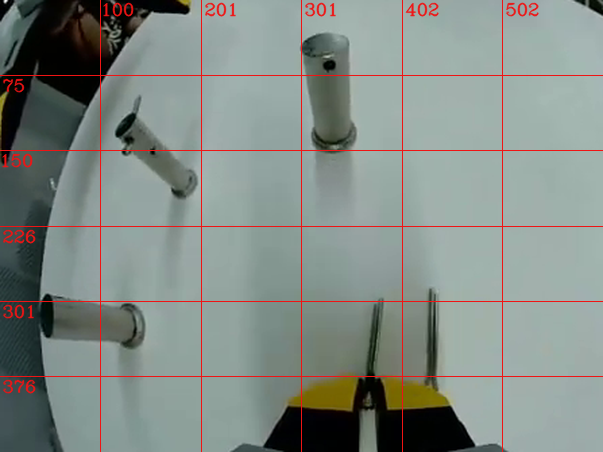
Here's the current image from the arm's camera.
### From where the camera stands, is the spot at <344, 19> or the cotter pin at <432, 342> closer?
I'd say the cotter pin at <432, 342>.

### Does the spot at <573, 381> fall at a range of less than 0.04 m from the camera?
no

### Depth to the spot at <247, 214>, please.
That's 0.151 m.

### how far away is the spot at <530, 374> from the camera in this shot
Around 0.093 m.

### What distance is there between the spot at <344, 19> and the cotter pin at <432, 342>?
Around 0.260 m.

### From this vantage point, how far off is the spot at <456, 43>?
It's about 0.178 m away.

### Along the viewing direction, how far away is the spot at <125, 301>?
Its depth is about 0.150 m.

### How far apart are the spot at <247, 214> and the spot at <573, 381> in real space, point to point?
That's roughly 0.206 m.

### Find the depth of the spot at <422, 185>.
Somewhere near 0.139 m.

